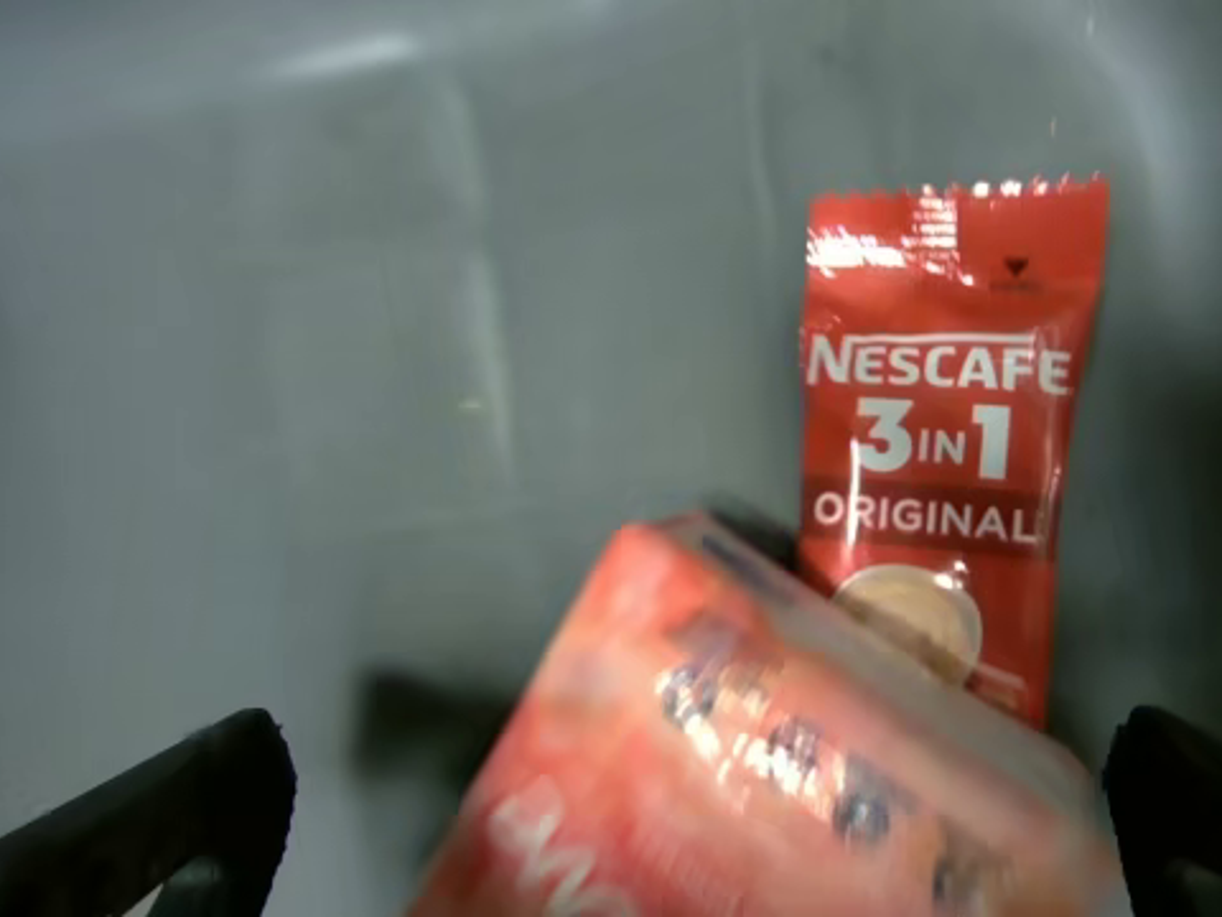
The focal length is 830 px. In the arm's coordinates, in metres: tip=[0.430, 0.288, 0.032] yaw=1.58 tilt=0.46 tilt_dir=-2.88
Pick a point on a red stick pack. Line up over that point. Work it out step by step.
Red stick pack: pixel (953, 271)
Where the gripper would land: (710, 711)
Offset right in the image ≈ 0.031 m
Offset up in the image ≈ 0.058 m
Image right, in the arm's axes = (cos(yaw), sin(yaw)) = (cos(1.58), sin(1.58)) = (-0.009, 1.000)
Image up, in the arm's axes = (-sin(yaw), cos(yaw)) = (-1.000, -0.009)
Move = offset right · image right + offset up · image up = 0.031 · (-0.009, 1.000) + 0.058 · (-1.000, -0.009) = (-0.058, 0.030) m
Target = tip + move = (0.430, 0.288) + (-0.058, 0.030) = (0.372, 0.318) m
Distance to move = √((-0.058)² + 0.030²) = 0.065 m
Lined up already (within 0.02 m)? 0.065 ≥ 0.02, so no
